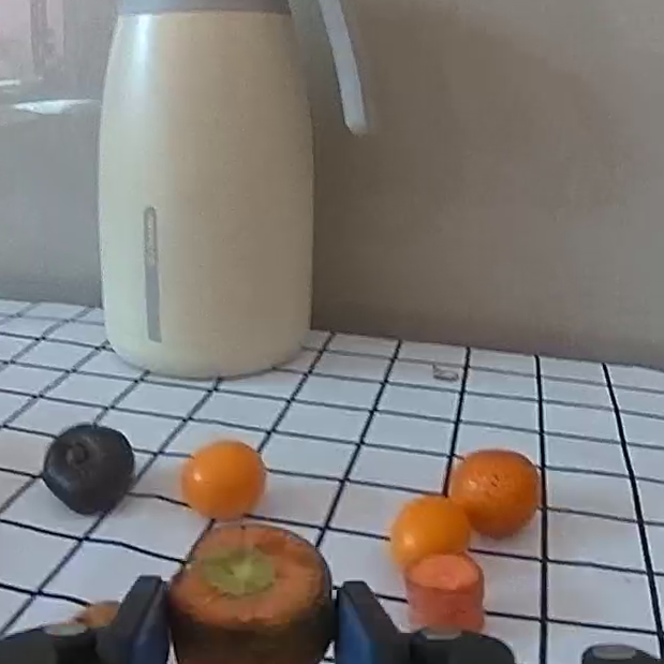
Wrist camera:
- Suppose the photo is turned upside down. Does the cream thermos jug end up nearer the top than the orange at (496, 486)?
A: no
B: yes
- A
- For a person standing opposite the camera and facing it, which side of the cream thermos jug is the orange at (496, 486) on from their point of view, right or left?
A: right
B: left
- B
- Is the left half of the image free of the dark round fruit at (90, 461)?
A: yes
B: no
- B
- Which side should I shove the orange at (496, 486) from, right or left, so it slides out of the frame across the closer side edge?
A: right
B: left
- B
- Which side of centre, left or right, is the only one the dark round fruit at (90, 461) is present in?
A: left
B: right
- A
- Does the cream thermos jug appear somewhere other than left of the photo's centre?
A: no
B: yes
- A
